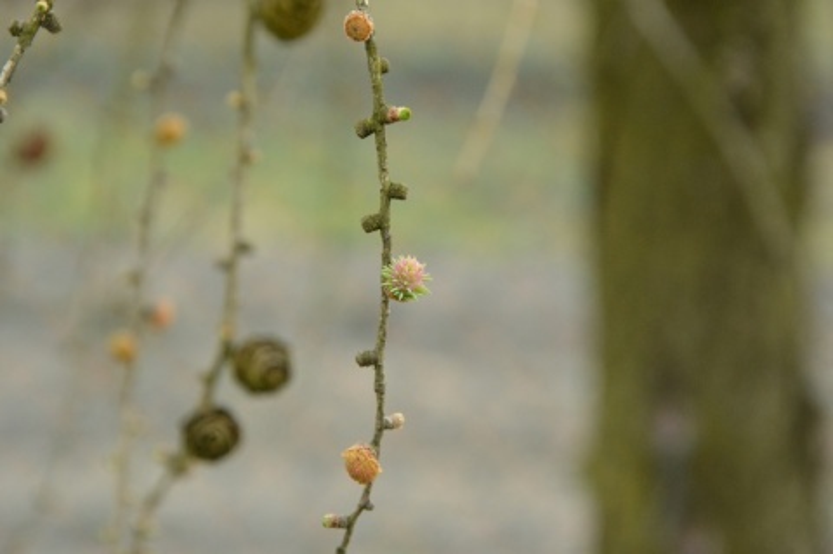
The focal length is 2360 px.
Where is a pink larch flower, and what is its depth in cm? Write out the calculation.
Position in the image: (405, 278)
Opposite edges: (382, 282), (429, 277)
Size in pixels = √((429 − 382)² + (282 − 277)²) = 47 px
True size ≈ 1.3 cm
Distance from the camera = focal length × true size ÷ size in pixels = 2360 × 1.3 ÷ 47 = 65.3 cm
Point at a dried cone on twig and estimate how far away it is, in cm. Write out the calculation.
Position in the image: (262, 365)
Opposite edges: (235, 370), (288, 360)
Size in pixels = √((288 − 235)² + (370 − 360)²) = 54 px
True size ≈ 2.0 cm
Distance from the camera = focal length × true size ÷ size in pixels = 2360 × 2.0 ÷ 54 = 87.4 cm
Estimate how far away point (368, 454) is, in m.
0.684
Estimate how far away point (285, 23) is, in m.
0.833
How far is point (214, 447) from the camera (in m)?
0.835
